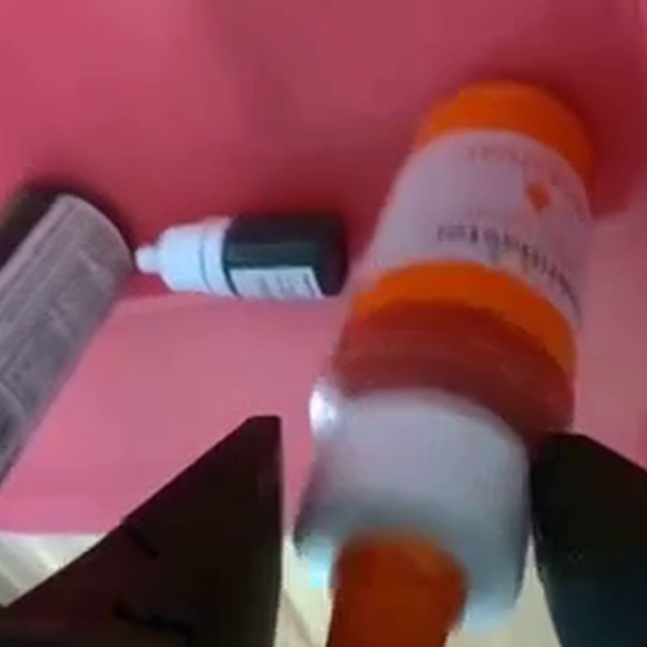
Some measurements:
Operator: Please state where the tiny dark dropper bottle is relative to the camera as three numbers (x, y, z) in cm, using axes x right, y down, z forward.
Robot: -1.7, -1.2, 18.2
